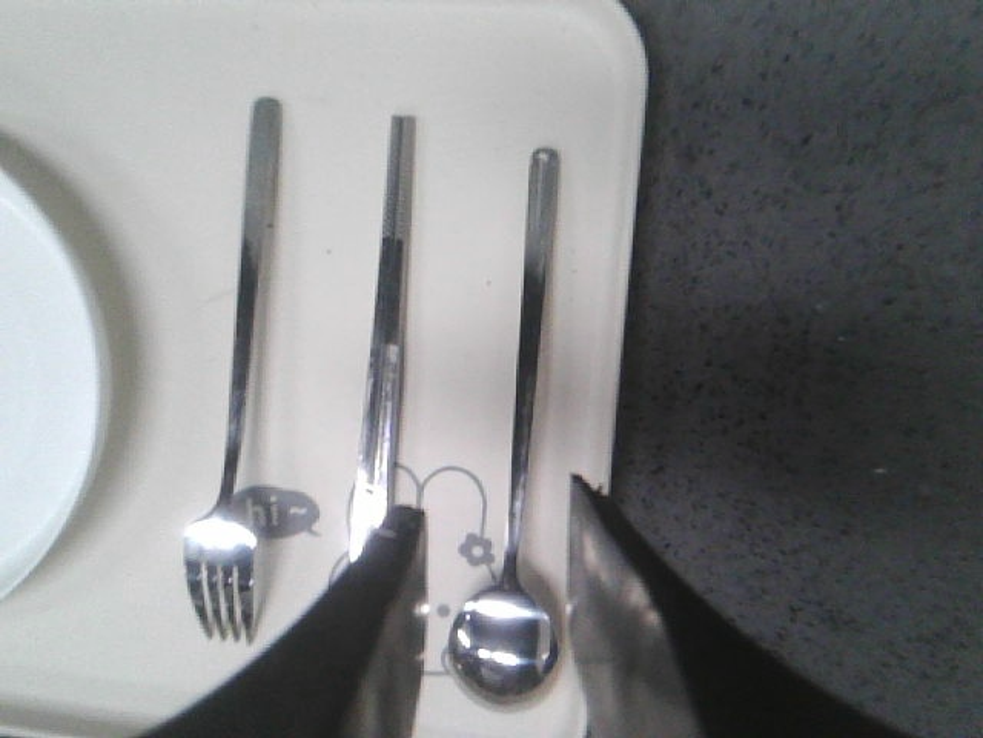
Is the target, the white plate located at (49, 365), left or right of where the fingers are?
Confirmed: left.
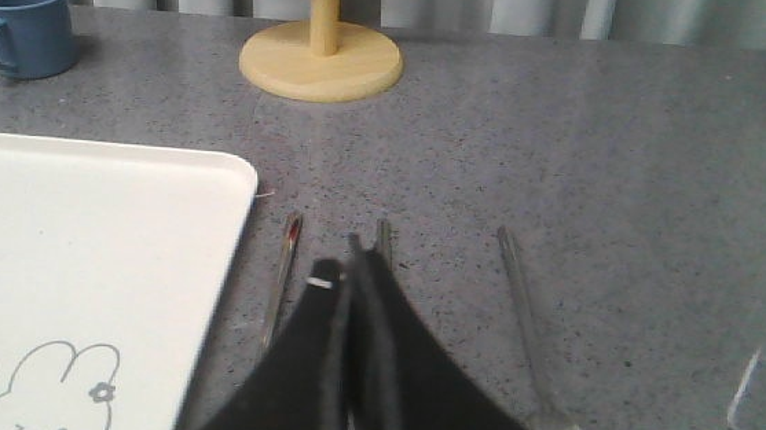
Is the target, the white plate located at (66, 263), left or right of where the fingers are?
Confirmed: left.
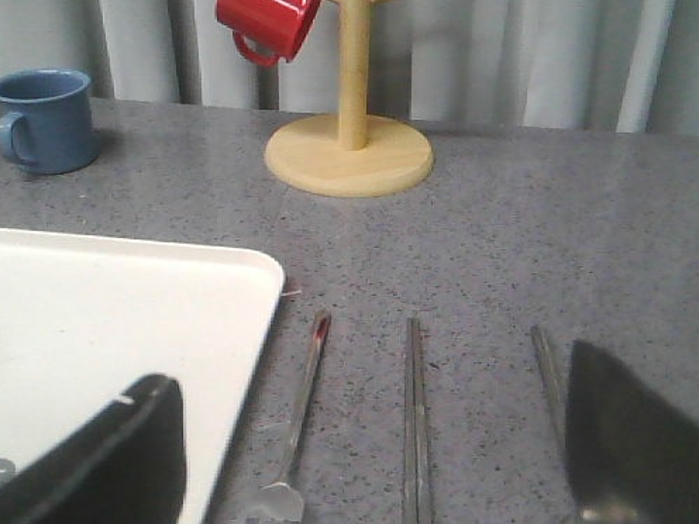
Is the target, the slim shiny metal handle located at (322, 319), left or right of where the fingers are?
Confirmed: left.
